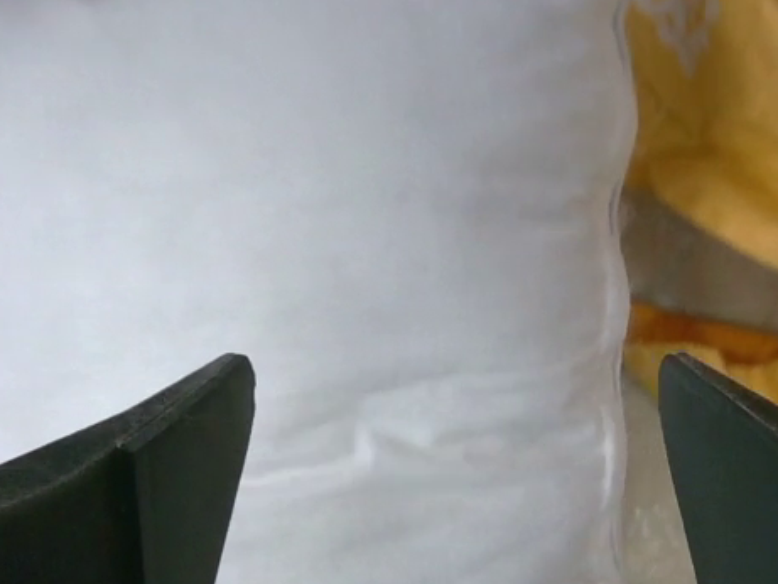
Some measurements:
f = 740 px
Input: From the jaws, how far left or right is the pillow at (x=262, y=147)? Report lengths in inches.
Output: left by 2.3
